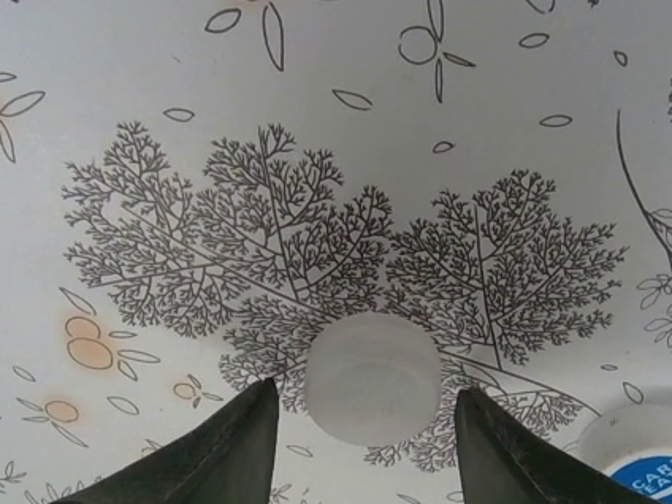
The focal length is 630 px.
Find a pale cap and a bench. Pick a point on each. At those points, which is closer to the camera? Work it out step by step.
Pale cap: at (371, 376), depth ≈ 13.7 cm
Bench: at (338, 95), depth ≈ 11.5 cm
Comparison: 11.5 < 13.7
Closer to the camera: bench
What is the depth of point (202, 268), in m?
0.14
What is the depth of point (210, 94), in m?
0.12
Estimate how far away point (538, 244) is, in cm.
13.2
